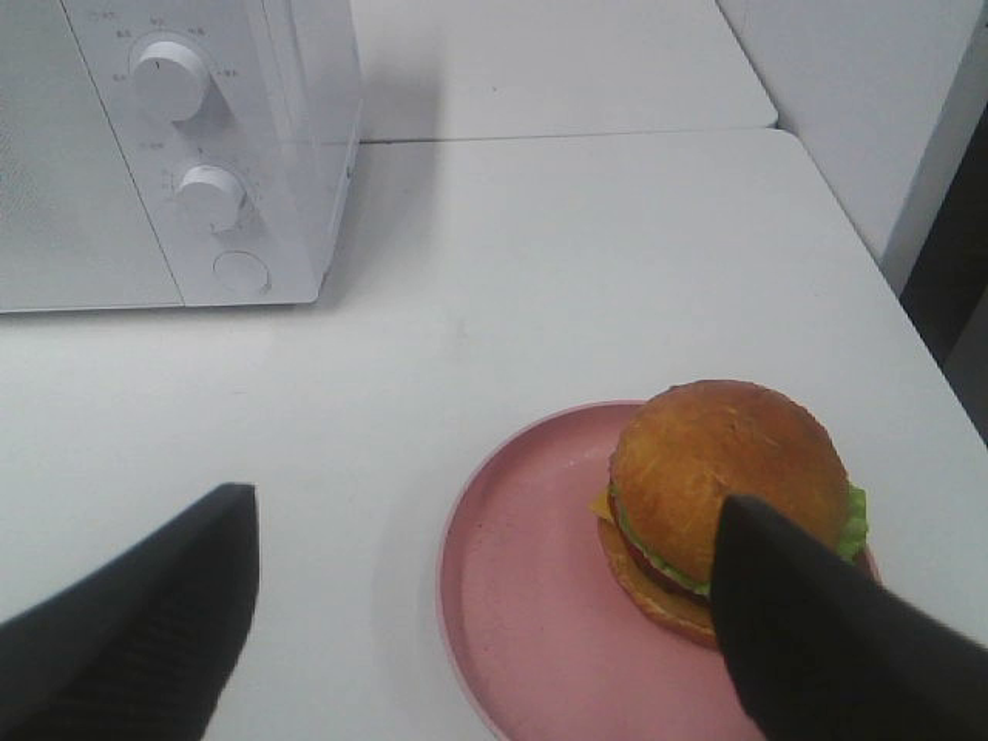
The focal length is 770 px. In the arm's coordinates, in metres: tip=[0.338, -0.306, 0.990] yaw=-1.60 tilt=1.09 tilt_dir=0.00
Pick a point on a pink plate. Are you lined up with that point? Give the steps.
Pink plate: pixel (517, 604)
Spot straight below the gripper: below the image
Offset right in the image ≈ 0.006 m
Offset up in the image ≈ 0.097 m
Image right, in the arm's axes = (cos(yaw), sin(yaw)) = (cos(-1.60), sin(-1.60)) = (-0.029, -1.000)
Image up, in the arm's axes = (-sin(yaw), cos(yaw)) = (1.000, -0.029)
Move = offset right × image right + offset up × image up = 0.006 × (-0.029, -1.000) + 0.097 × (1.000, -0.029) = (0.097, -0.009) m
Target = tip + move = (0.338, -0.306) + (0.097, -0.009) = (0.435, -0.315) m
Distance to move = √(0.097² + (-0.009)²) = 0.097 m
Lined up (within 0.02 m)? 0.097 ≥ 0.02, so no
